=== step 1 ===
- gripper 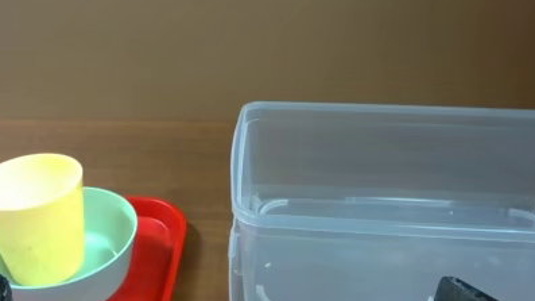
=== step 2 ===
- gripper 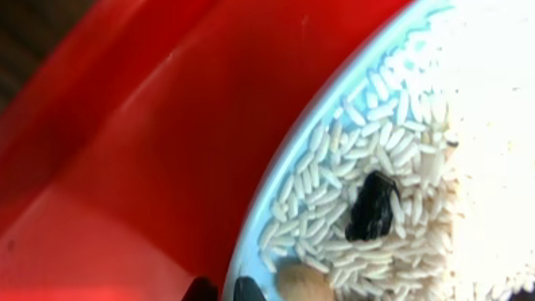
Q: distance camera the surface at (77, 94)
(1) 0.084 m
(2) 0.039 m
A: (1)
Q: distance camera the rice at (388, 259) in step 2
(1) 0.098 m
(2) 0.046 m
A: (1)
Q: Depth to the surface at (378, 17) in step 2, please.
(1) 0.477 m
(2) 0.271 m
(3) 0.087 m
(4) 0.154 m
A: (3)
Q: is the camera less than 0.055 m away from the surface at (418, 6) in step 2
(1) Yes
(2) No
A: (2)
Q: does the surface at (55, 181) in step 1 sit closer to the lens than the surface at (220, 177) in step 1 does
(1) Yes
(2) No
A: (1)
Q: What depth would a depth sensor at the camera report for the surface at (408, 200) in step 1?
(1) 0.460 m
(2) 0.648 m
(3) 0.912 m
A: (1)
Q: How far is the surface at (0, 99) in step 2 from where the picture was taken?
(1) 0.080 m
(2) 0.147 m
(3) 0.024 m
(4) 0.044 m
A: (1)
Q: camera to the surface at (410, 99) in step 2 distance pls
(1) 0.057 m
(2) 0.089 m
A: (2)
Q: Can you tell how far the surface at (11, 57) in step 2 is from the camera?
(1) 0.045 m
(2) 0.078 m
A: (2)
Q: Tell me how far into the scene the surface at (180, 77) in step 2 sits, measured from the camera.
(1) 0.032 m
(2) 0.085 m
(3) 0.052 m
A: (2)
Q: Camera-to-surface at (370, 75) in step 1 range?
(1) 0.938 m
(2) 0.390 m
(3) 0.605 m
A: (3)
